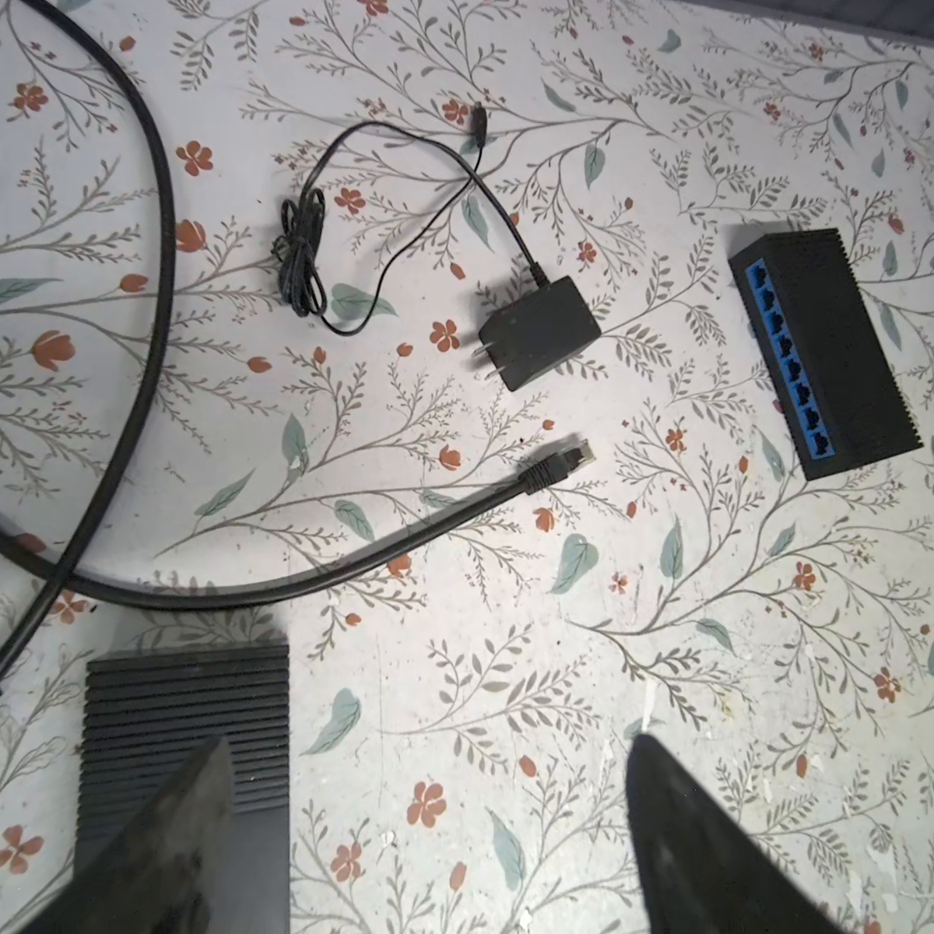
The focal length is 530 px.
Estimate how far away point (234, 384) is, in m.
0.233
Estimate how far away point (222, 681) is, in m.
0.183
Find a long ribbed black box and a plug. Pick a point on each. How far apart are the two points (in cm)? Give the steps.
Long ribbed black box: at (844, 410), depth: about 30.3 cm
Plug: at (538, 332), depth: about 25.5 cm
Difference in the image plane: about 19.0 cm
Depth difference = 30.3 - 25.5 = 4.8 cm
Distance = sqrt(difference in the image plane^2 + depth difference^2) = sqrt(19.0^2 + 4.8^2) = 19.6 cm
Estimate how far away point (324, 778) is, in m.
0.210
